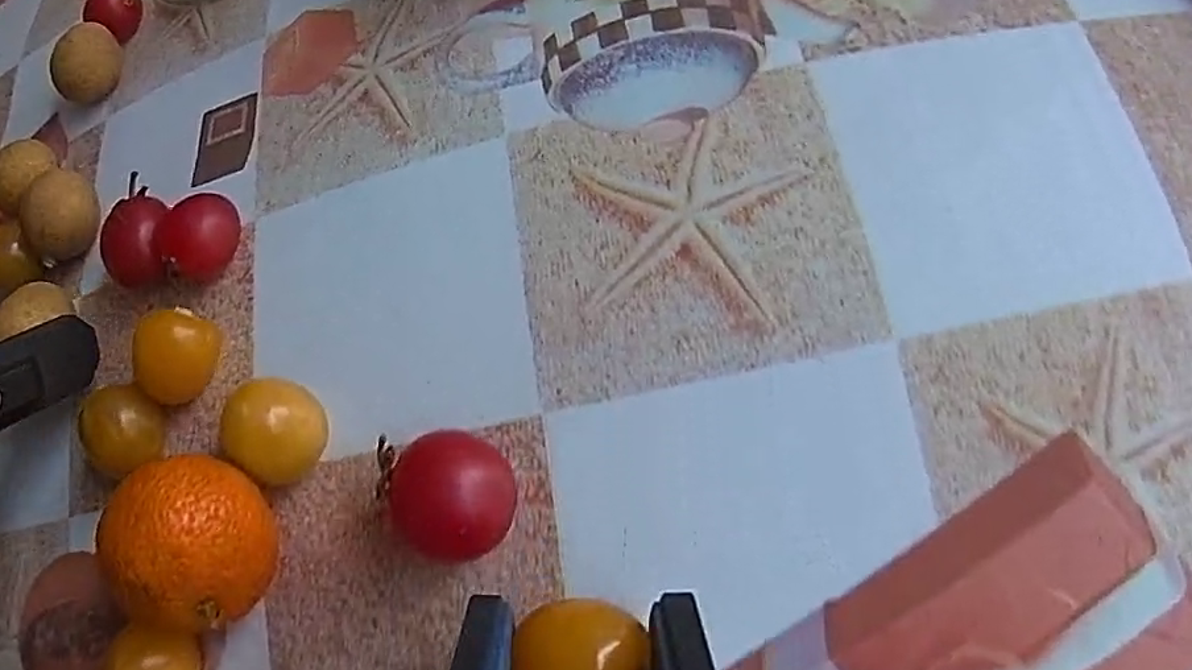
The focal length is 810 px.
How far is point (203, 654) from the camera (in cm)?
15.9
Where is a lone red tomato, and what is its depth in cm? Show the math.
Position in the image: (452, 492)
Edge pixels: (376, 496), (518, 496)
Size in pixels = 518 - 376 = 142 px
Actual size ~ 2.5 cm
Distance = focal length * actual size / size in pixels = 810 * 2.5 / 142 = 14.3 cm
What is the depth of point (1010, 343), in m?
0.129
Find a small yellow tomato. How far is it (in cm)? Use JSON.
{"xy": [580, 668], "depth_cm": 10.8}
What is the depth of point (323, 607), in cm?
15.3
